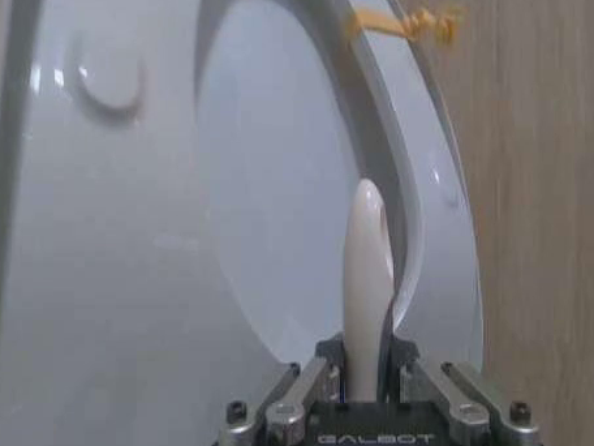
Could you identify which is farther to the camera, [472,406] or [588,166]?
[588,166]

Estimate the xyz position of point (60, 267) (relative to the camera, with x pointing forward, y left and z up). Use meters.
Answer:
(0.183, 0.095, -0.014)

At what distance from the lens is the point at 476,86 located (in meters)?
0.758

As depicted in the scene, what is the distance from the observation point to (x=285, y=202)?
1.223 ft

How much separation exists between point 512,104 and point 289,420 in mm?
716

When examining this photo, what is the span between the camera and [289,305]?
347mm

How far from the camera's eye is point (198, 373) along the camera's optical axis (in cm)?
22.0

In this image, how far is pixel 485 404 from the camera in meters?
0.126

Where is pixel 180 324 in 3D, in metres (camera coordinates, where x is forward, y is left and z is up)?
(0.216, 0.057, -0.037)

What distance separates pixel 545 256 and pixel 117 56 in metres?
0.632

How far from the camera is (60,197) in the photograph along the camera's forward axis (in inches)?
7.48

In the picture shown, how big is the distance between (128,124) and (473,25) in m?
0.743

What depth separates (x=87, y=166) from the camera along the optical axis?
7.95 inches

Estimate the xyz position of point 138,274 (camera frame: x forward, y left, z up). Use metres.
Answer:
(0.204, 0.072, -0.018)

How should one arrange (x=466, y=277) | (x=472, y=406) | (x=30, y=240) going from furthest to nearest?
(x=466, y=277), (x=30, y=240), (x=472, y=406)

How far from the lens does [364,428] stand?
11.9cm

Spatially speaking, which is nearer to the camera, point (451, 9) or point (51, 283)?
point (51, 283)

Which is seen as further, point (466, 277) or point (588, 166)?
point (588, 166)

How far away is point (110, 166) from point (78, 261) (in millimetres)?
39

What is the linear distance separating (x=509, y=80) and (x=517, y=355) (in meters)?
0.358

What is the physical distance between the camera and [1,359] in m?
0.165

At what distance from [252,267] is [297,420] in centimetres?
21.7

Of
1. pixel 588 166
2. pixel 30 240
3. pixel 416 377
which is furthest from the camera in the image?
pixel 588 166
